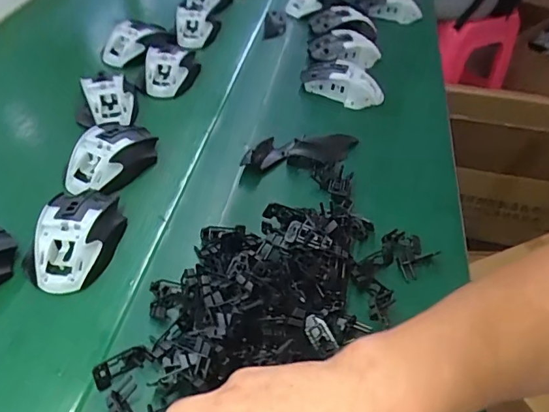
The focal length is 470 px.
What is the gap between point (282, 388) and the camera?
0.271m

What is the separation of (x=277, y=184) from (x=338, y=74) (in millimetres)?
187

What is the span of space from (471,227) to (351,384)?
938 mm

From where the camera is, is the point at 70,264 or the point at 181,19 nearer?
the point at 70,264

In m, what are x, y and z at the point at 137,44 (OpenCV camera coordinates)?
(-0.189, -0.222, 0.650)

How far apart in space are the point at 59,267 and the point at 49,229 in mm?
35

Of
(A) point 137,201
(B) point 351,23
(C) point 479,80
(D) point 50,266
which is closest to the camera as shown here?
(D) point 50,266

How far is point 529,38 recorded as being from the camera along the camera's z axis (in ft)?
4.885

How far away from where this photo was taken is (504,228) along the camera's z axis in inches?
42.88

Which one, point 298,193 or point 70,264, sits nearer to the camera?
point 70,264

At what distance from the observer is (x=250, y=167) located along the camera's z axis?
512 mm

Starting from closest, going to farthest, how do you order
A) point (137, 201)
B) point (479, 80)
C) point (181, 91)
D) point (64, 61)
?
1. point (137, 201)
2. point (181, 91)
3. point (64, 61)
4. point (479, 80)

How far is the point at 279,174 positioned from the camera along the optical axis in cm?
53.1

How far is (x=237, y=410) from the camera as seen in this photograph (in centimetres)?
26.1

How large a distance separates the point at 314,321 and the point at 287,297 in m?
0.037

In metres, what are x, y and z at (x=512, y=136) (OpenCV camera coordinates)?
(0.430, -0.125, 0.878)

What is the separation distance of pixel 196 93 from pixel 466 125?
0.496 m

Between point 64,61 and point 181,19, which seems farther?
point 64,61

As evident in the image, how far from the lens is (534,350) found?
30.6 centimetres

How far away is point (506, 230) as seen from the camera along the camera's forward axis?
1093 millimetres

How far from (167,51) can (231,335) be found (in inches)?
16.37

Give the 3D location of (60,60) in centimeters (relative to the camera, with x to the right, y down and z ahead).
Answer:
(-46.8, -31.8, 102.6)

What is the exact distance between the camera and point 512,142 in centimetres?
89.4
